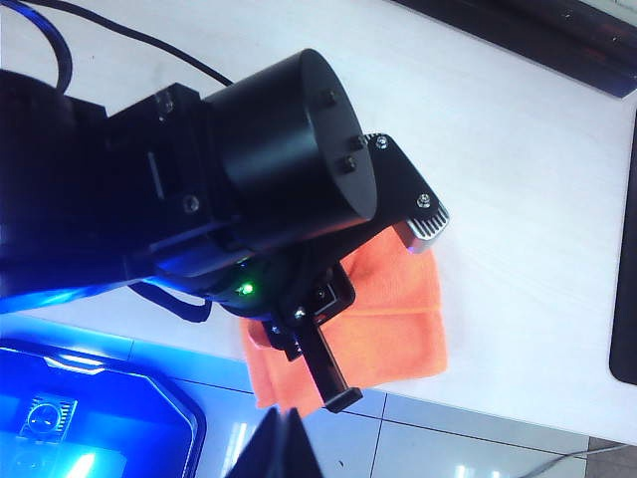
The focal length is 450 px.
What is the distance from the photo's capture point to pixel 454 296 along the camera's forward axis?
1.235 ft

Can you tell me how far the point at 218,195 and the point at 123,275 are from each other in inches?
1.50

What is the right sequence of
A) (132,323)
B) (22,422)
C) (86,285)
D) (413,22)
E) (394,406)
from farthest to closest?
(394,406) → (22,422) → (413,22) → (132,323) → (86,285)

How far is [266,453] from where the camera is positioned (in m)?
0.081

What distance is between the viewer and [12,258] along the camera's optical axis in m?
0.104

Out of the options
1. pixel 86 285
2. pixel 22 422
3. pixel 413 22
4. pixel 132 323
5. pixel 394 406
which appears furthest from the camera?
pixel 394 406

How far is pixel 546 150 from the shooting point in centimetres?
41.6

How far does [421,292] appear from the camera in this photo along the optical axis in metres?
0.335

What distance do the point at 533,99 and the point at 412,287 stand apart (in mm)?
225

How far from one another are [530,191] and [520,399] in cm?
18.0

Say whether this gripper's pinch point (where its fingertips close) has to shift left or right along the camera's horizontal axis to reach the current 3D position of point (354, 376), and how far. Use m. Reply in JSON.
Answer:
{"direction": "right", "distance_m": 0.031}

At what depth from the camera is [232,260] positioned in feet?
0.537

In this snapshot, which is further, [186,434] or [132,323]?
[186,434]

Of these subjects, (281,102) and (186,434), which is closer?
(281,102)

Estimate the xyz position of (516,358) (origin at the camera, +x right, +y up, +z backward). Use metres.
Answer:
(0.162, -0.102, -0.384)

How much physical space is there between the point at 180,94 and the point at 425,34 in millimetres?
325

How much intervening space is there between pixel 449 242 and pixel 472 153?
8.3 cm

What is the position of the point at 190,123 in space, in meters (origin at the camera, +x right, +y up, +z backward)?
(-0.039, 0.033, -0.134)

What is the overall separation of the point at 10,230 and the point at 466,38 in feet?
1.330

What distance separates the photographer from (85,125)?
14.5 cm

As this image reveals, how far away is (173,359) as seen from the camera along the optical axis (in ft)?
3.283

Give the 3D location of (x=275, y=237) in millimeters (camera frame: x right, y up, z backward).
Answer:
(-16, 0, -152)

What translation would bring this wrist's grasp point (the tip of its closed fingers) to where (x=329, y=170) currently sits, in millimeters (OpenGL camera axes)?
(11, 57, -36)

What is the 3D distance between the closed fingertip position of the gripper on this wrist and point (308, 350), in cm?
14.0

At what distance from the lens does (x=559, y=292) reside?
402mm

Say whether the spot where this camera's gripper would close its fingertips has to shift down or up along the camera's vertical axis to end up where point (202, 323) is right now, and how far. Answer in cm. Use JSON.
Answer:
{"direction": "down", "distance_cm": 2.4}

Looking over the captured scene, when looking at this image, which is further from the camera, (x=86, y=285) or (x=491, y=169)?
(x=491, y=169)
